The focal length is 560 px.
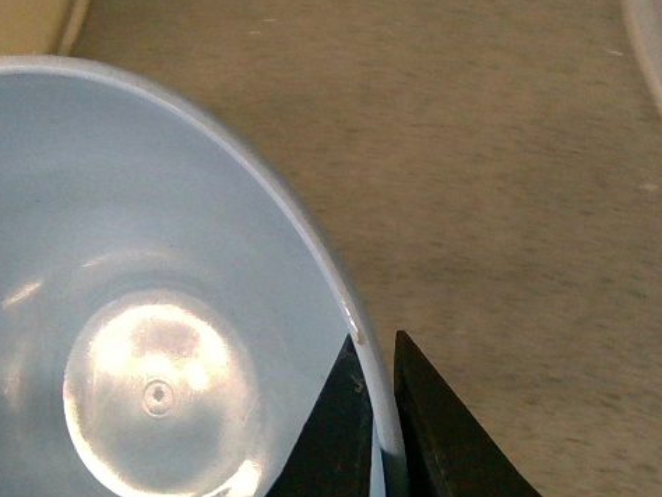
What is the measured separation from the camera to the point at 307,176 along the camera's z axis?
34.0cm

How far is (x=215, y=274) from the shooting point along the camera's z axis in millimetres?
130

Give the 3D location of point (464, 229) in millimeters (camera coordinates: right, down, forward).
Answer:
(73, -11, 308)

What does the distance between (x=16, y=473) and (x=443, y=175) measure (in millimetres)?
254

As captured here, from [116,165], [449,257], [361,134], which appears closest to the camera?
[116,165]

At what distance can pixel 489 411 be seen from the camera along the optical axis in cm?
26.9

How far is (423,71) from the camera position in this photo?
35.5 centimetres

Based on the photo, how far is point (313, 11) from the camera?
1.290 ft

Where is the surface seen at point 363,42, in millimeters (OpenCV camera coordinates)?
(22, -141, 373)

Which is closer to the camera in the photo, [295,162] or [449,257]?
[449,257]

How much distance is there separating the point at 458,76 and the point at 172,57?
0.686 feet

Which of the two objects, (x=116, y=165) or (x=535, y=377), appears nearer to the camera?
(x=116, y=165)

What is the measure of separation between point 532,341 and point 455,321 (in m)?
0.038

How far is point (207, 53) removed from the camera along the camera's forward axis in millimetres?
398

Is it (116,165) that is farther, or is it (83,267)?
(83,267)

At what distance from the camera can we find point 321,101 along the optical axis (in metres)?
0.360

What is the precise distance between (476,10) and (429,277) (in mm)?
191

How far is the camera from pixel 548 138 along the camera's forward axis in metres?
0.319

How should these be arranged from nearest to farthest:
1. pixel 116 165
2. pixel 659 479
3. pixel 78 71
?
pixel 78 71, pixel 116 165, pixel 659 479

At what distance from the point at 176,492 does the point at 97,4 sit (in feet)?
1.226

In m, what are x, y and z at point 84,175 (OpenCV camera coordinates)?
(-0.053, -0.016, 0.118)

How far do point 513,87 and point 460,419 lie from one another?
11.89 inches

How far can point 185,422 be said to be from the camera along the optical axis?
5.36 inches
